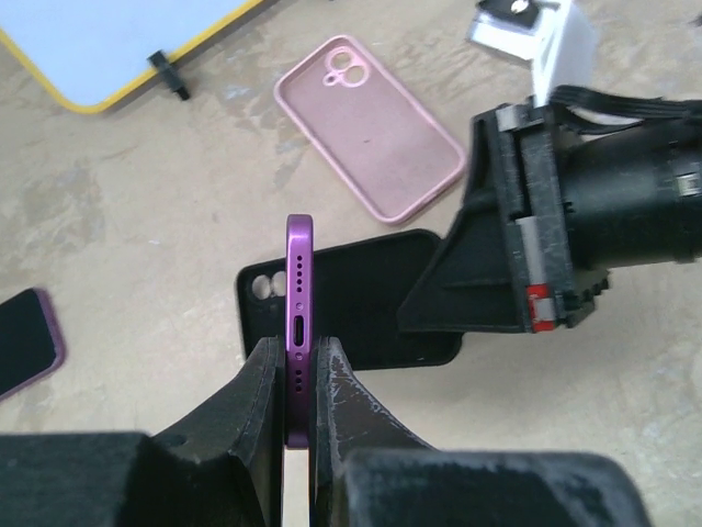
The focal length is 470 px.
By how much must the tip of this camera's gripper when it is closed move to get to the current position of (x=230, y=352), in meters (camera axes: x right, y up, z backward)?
(-0.071, -0.037, -0.184)

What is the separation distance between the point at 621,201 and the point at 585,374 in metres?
0.149

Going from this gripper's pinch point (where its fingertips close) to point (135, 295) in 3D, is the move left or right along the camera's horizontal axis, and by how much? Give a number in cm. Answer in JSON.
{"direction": "left", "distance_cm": 15.1}

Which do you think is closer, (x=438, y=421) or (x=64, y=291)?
(x=438, y=421)

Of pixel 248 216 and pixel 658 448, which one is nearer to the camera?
pixel 658 448

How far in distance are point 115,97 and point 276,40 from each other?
0.139m

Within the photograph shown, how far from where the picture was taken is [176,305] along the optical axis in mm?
347

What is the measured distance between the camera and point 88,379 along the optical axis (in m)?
0.344

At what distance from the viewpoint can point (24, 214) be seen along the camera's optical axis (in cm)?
38.8

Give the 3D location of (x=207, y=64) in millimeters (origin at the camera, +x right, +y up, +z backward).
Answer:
(-121, 168, -392)

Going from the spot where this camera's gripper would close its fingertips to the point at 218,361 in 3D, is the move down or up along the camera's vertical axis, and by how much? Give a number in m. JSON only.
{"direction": "down", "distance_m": 0.044}

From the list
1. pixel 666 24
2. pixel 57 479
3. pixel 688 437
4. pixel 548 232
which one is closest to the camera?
pixel 57 479

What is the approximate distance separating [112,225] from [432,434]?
0.953 ft

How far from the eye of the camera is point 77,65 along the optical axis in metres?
0.351

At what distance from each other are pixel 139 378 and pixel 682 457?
0.352 metres

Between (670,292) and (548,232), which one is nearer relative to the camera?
(548,232)

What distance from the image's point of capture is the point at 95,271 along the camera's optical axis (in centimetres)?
36.4

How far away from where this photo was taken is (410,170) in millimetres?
339

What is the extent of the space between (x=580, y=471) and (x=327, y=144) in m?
0.339

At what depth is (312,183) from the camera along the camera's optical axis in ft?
1.154

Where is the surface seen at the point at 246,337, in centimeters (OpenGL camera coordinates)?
(-7.5, -5.3, -33.1)

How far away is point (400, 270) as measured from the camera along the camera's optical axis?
0.987 ft

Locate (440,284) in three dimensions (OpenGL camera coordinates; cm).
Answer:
(4.6, -1.1, -24.6)

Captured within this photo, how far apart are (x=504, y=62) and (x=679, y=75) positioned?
114mm

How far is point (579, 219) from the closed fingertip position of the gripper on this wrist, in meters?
0.123

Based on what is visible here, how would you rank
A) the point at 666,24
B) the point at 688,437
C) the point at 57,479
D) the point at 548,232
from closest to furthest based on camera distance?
the point at 57,479, the point at 548,232, the point at 688,437, the point at 666,24

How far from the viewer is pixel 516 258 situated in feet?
0.664
